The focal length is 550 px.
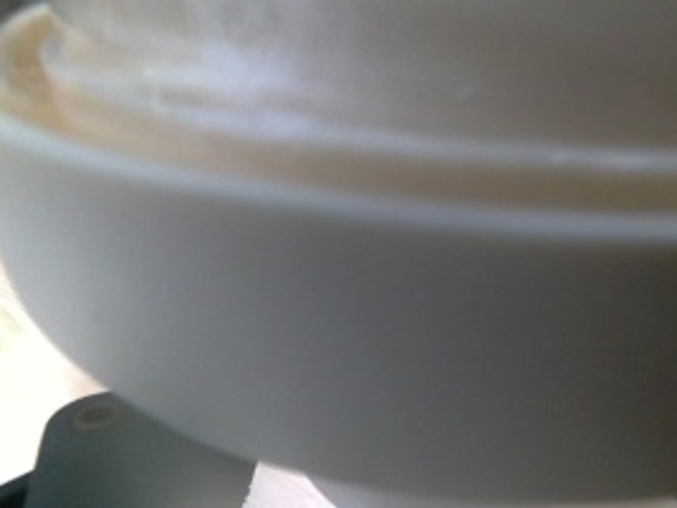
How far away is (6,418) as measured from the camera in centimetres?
27.1

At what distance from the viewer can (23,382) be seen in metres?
0.292

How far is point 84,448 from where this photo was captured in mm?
66

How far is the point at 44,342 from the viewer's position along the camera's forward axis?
32.1 cm

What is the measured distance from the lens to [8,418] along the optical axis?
0.888 ft
